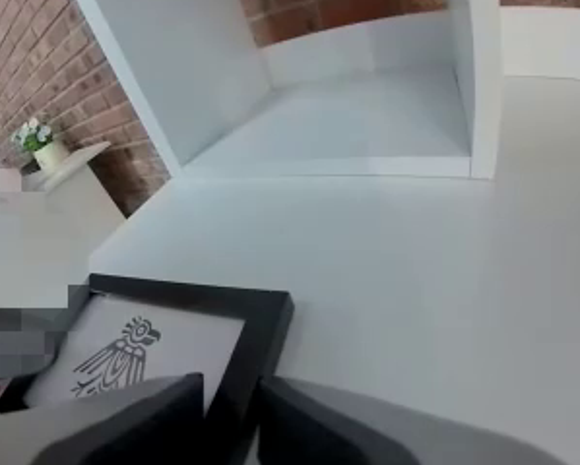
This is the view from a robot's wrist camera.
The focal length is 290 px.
distance camera the surface at (350, 20)
Roughly is fine.
About 39 cm from the camera.
Estimate, in the real 3D scene, the distance from the surface at (375, 196) to the surface at (6, 82). Roughly is fine.
About 145 cm.
Which is closest to the camera between the surface at (152, 245) and the surface at (6, 82)?
The surface at (152, 245) is closer to the camera.
Tell me which of the surface at (295, 146) and the surface at (493, 283) sits nearer to the lens.
It looks like the surface at (493, 283) is nearer.
The surface at (160, 419) vs the surface at (375, 196): is the first one nearer the camera? Yes or no?
yes
